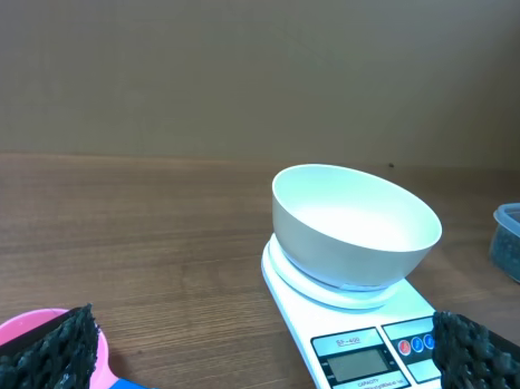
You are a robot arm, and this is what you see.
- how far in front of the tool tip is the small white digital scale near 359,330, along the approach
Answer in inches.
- The small white digital scale near 359,330: 6.5 in.
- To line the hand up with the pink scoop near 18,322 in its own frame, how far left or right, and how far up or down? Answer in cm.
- You'd move 16.8 cm left and 10.4 cm down.
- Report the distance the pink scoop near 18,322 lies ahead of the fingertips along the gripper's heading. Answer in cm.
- 10.6 cm forward.
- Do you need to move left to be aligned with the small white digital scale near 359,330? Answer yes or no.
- no
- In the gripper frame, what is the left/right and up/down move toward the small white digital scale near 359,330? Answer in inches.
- Shift 3.0 in right and 6.7 in down.
